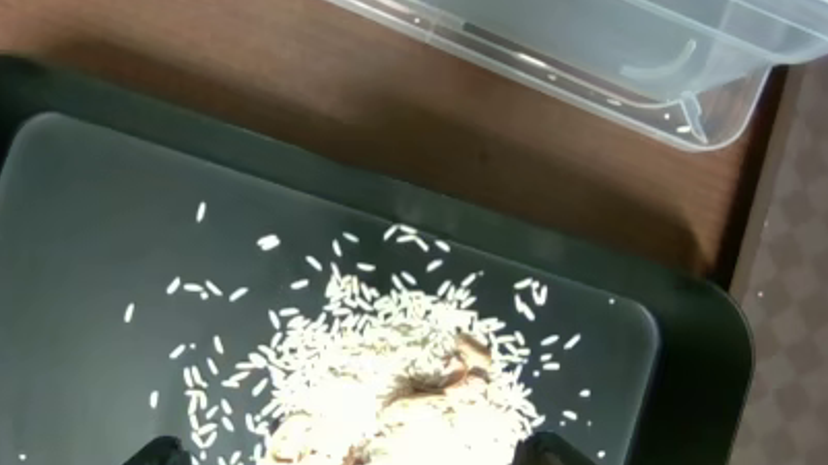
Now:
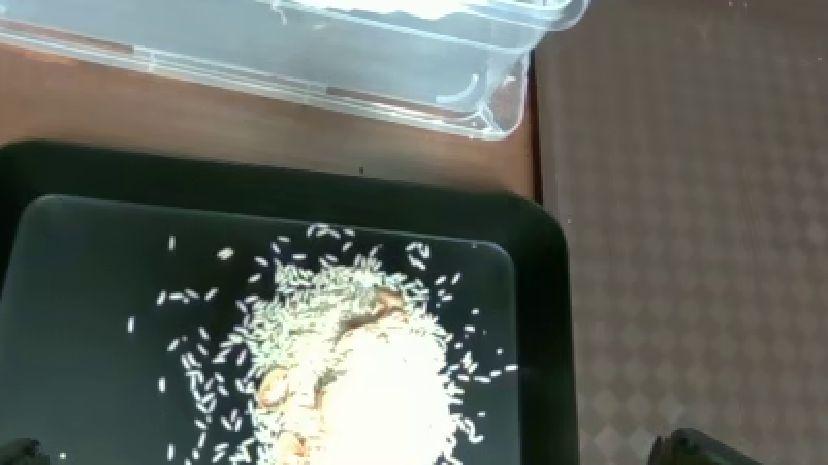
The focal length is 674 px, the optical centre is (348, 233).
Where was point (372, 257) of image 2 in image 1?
[465, 288]
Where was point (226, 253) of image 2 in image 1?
[269, 241]
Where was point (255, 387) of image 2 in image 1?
[268, 429]
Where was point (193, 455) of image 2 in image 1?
out of view
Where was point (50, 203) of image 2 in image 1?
[54, 124]
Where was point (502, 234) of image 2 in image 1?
[658, 304]
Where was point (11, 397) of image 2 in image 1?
out of view
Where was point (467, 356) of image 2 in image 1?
hidden
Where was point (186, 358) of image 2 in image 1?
[190, 372]
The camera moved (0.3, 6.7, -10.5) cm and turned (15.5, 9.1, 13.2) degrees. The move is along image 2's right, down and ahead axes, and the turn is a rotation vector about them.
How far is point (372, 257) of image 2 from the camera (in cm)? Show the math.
Match in image 1: (465, 288)
Lens distortion: small
Without the rotation = (465, 288) rotated by (-15.5, -9.1, -13.2) degrees = (392, 459)
Parallax in y = 459 − 257 = 202 px
Pixels from centre = 459 − 233 = 226 px
Depth = (focal length × move down − pixels from centre × move ahead) ÷ parallax = (674 × 6.7 − 226 × (-10.5)) ÷ 202 = (4515.8 − (-2373)) ÷ 202 = 6888.8 ÷ 202 = 34.1 cm
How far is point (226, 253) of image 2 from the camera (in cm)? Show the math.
Match in image 1: (269, 241)
Lens distortion: small
Without the rotation = (269, 241) rotated by (-15.5, -9.1, -13.2) degrees = (178, 463)
Parallax in y = 463 − 253 = 210 px
Pixels from centre = 463 − 233 = 230 px
Depth = (focal length × move down − pixels from centre × move ahead) ÷ parallax = (674 × 6.7 − 230 × (-10.5)) ÷ 210 = (4515.8 − (-2415)) ÷ 210 = 6930.8 ÷ 210 = 33.0 cm
